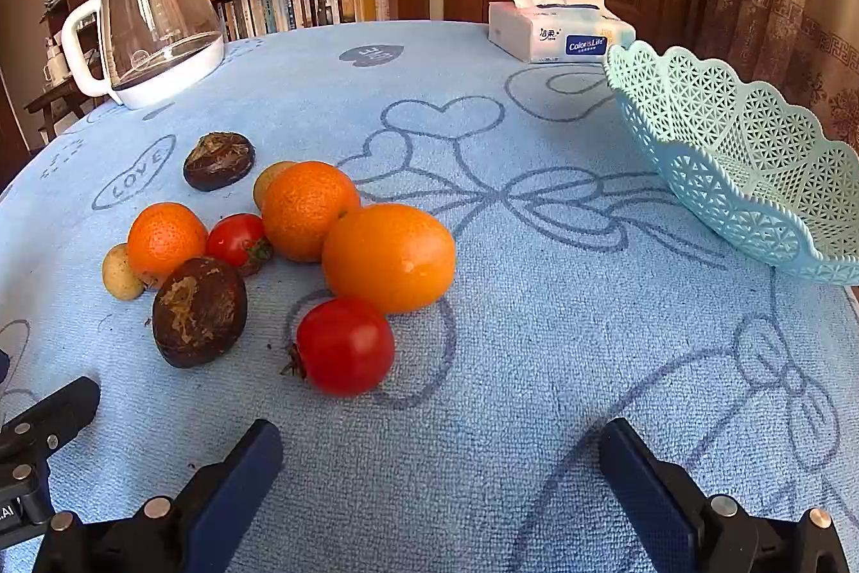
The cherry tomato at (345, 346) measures 3 centimeters across.
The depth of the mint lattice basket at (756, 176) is 19 centimeters.
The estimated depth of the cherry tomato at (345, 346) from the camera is 10 centimeters.
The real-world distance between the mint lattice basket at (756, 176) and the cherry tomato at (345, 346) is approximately 28 centimeters.
